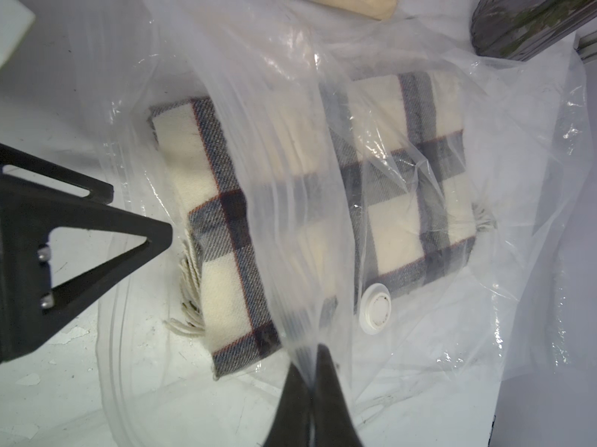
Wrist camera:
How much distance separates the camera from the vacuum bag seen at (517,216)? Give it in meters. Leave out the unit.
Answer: 0.401
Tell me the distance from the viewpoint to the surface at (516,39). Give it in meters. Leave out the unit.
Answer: 0.326
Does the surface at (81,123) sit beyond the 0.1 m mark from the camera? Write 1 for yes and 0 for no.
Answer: 1
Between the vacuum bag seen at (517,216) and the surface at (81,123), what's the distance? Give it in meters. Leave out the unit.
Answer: 0.597
